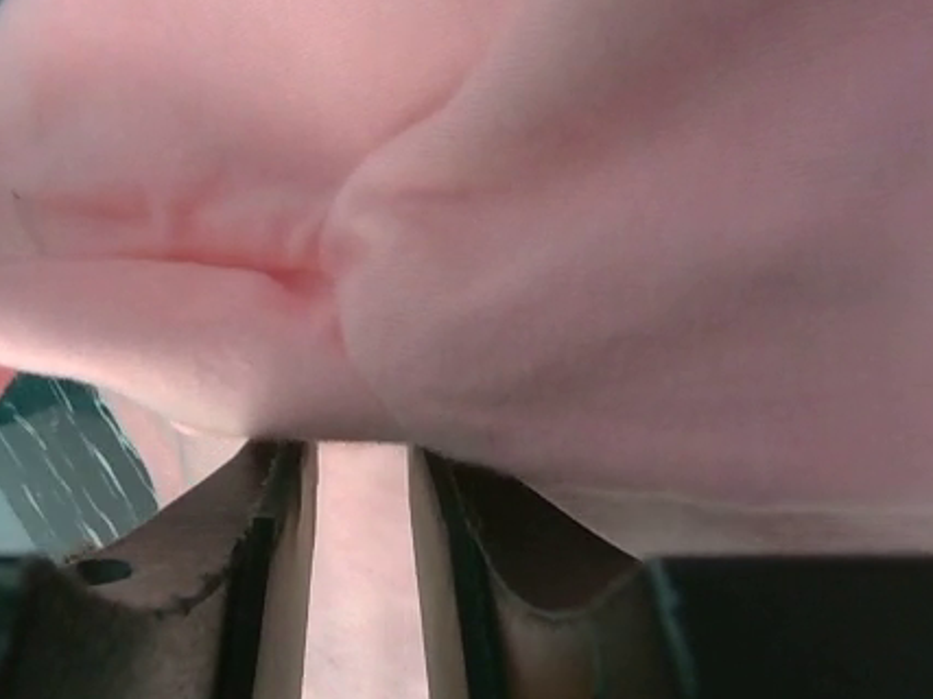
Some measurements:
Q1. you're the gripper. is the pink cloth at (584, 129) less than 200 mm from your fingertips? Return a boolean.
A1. true

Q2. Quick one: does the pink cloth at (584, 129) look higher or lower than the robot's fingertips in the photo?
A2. higher

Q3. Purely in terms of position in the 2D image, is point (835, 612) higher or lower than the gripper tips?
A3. lower

